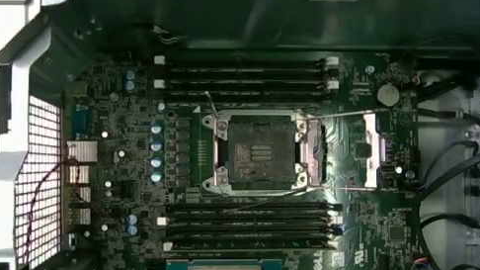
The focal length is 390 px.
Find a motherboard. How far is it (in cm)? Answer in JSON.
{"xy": [280, 160], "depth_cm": 34.5}
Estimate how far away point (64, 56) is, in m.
0.248
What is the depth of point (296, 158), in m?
0.343
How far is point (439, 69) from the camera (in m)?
0.370
